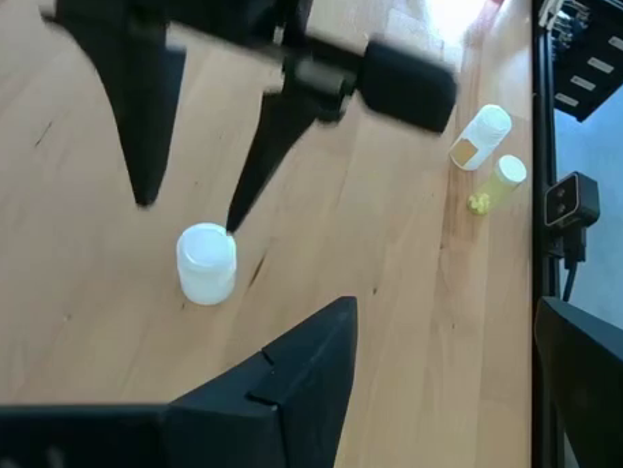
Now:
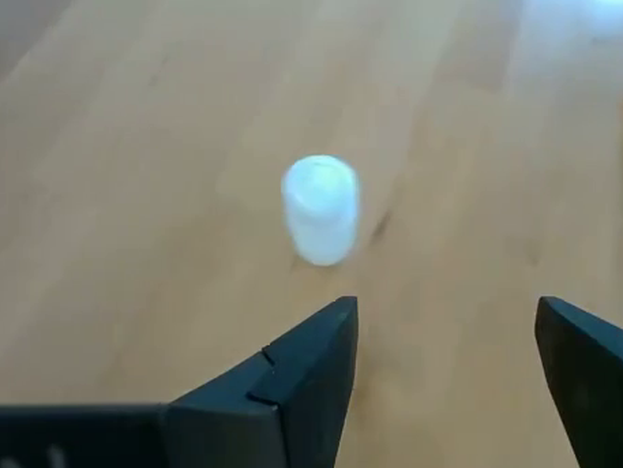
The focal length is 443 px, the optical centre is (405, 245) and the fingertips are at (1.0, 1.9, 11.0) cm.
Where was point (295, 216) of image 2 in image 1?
[186, 271]
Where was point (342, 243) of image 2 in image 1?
[226, 288]
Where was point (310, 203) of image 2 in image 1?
[199, 261]
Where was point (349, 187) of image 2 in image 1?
[232, 248]
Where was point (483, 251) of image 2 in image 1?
[338, 286]
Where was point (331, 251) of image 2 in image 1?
[217, 294]
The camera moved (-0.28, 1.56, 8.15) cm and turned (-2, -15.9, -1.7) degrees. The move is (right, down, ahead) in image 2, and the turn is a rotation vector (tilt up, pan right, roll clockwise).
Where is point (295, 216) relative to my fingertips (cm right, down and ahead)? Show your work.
Same point in image 1: (186, 271)
Lens distortion: small
Corrected for the turn = (186, 271) rotated by (2, 15.9, 1.7) degrees = (323, 250)
Disparity in y = 250 − 216 = 34 px
Pixels from centre = 250 − 245 = 5 px
Depth = (focal length × move down − pixels from centre × move ahead) ÷ disparity = (443 × 1.56 − 5 × 8.15) ÷ 34 = (691.08 − 40.75) ÷ 34 = 650.33 ÷ 34 = 19.1 cm
Right of the camera = (x − centre x) × depth ÷ focal length = (295 − 405) × 19.1 ÷ 443 = -4.7 cm
Down from the camera = (y − centre y) × depth ÷ focal length = (216 − 245) × 19.1 ÷ 443 = -1.3 cm
Offset = (right, down, depth) − fingertips = (-4.7, -1.3, 19.1) − (1.0, 1.9, 11.0) = (-5.7, -3.2, 8.1) cm
Between the fingers? no
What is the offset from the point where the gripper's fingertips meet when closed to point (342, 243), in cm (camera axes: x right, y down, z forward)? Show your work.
Same point in image 1: (226, 288)
Lens distortion: small
Corrected for the turn = (226, 288) rotated by (2, 15.9, 1.7) degrees = (357, 267)
Disparity in y = 267 − 243 = 24 px
Pixels from centre = 267 − 245 = 22 px
Depth = (focal length × move down − pixels from centre × move ahead) ÷ disparity = (443 × 1.56 − 22 × 8.15) ÷ 24 = (691.08 − 179.3) ÷ 24 = 511.78 ÷ 24 = 21.3 cm
Right of the camera = (x − centre x) × depth ÷ focal length = (342 − 405) × 21.3 ÷ 443 = -3.0 cm
Down from the camera = (y − centre y) × depth ÷ focal length = (243 − 245) × 21.3 ÷ 443 = -0.1 cm
Offset = (right, down, depth) − fingertips = (-3.0, -0.1, 21.3) − (1.0, 1.9, 11.0) = (-4.0, -2.0, 10.3) cm
Between the fingers? no
